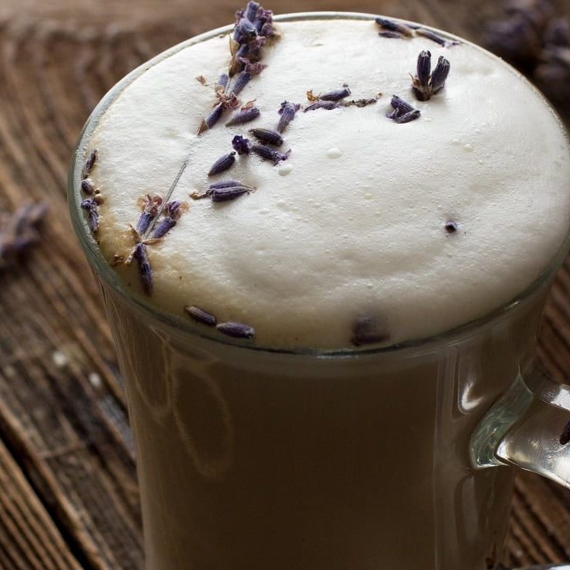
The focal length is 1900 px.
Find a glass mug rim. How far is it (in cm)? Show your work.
Pixel: (246, 345)
Opposite edges: (67, 194), (560, 260)
Apparent span = √((560 − 67)² + (260 − 194)²) = 497 px
Physical span ≈ 7.7 cm
Depth = focal length × physical span ÷ apparent span = 1900 × 7.7 ÷ 497 = 29.4 cm
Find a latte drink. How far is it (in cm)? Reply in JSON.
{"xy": [322, 338], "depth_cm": 28.2}
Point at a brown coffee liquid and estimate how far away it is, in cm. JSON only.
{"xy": [317, 508], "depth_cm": 31.5}
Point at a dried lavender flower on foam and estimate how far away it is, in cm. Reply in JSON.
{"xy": [224, 190], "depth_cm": 29.5}
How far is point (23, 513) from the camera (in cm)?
41.6
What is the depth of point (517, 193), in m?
0.294
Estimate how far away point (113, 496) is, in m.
0.420
